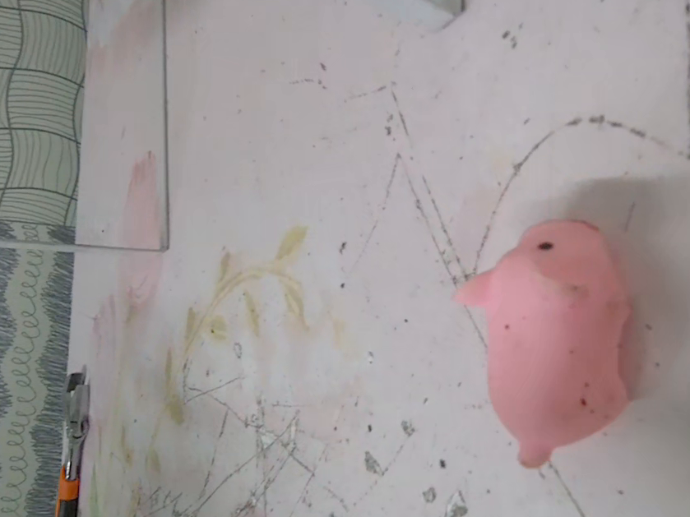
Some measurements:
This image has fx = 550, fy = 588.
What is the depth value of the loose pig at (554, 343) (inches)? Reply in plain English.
Depth: 4.0 inches.
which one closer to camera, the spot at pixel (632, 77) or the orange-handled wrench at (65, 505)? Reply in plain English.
Going with the spot at pixel (632, 77).
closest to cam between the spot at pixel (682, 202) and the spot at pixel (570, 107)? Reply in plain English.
I'd say the spot at pixel (682, 202).
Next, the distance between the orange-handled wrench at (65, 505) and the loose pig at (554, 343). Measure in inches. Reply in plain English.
Somewhere around 23.4 inches.
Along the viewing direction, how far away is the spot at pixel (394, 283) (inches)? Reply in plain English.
7.5 inches.
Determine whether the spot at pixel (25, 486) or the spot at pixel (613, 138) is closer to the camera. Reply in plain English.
The spot at pixel (613, 138) is the nearer one.
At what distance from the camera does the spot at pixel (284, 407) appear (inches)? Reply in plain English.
I'd say 10.0 inches.
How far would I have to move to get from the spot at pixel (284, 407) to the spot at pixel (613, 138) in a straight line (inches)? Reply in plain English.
approx 7.1 inches
